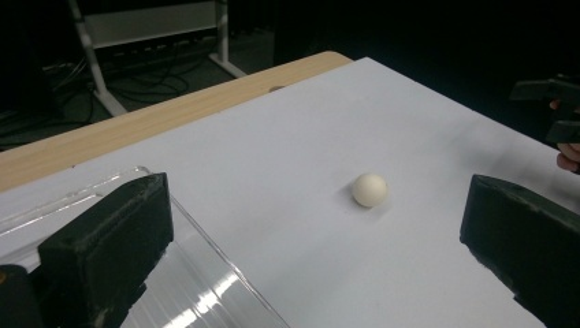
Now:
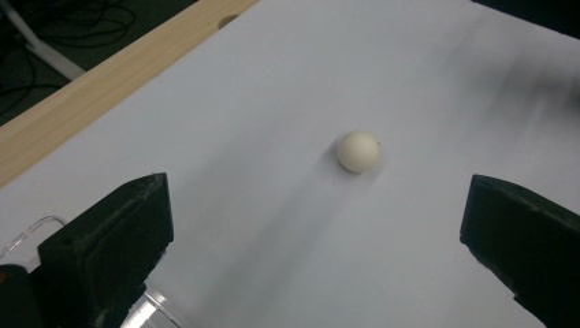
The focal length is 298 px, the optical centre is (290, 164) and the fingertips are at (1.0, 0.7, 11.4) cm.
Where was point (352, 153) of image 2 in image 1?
[364, 189]
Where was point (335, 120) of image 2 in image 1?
[352, 168]
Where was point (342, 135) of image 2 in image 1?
[357, 176]
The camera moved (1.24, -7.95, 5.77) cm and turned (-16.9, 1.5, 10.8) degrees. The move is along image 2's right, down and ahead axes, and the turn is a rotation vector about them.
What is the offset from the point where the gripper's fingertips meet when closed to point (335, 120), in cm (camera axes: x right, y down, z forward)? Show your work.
In image 1: (352, 168)
Lens distortion: small
Corrected for the turn = (352, 168) rotated by (16.9, -1.5, -10.8) degrees = (338, 67)
Disparity in y = 67 - 120 = -53 px
Pixels from centre = 67 - 164 = -97 px
Depth = (focal length · move down - pixels from centre · move ahead) / disparity = (298 · (-7.95) - (-97) · 5.77) / (-53) = (-2369.1 - (-559.69)) / (-53) = -1809.41 / (-53) = 34.1 cm
Right of the camera = (x - centre x) · depth / focal length = (335 - 290) · 34.1 / 298 = 5.1 cm
Down from the camera = (y - centre y) · depth / focal length = (120 - 164) · 34.1 / 298 = -5.0 cm
Offset = (right, down, depth) - fingertips = (5.1, -5.0, 34.1) - (1.0, 0.7, 11.4) = (4.1, -5.7, 22.7) cm
Would the fingertips close on that exact spot? no
